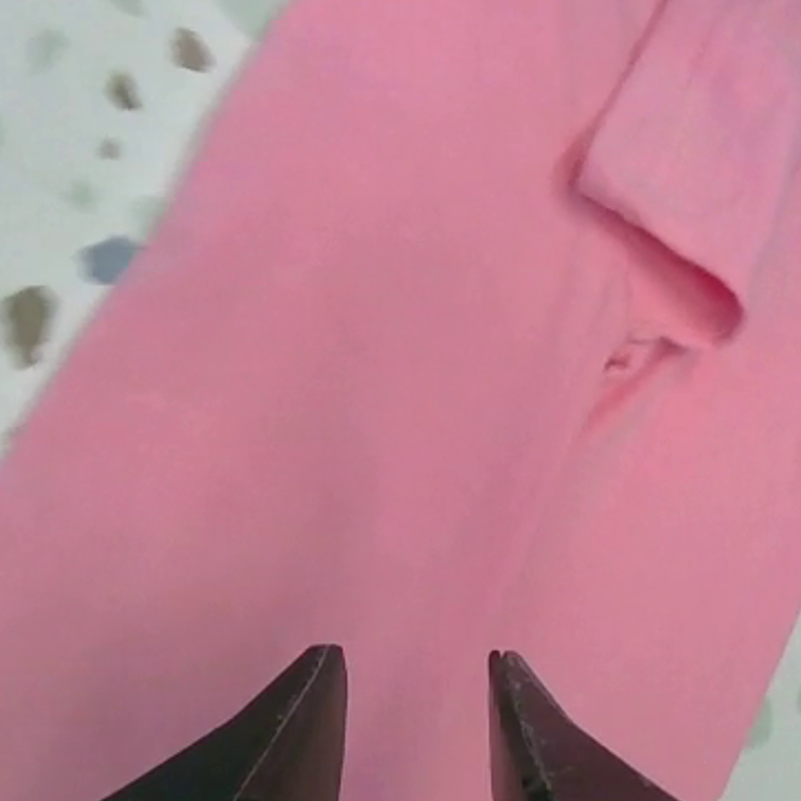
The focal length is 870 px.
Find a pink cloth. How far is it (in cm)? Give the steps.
Location: (410, 406)
Edge pixels: (158, 233), (787, 633)
Span in the image = √((787 - 158)² + (633 - 233)²) = 745 px
Physical span ≈ 22.0 cm
Distance from the camera = focal length × physical span / span in the image = 870 × 22.0 / 745 = 25.7 cm
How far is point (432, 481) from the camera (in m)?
0.24
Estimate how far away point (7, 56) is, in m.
0.20
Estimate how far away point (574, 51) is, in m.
0.26
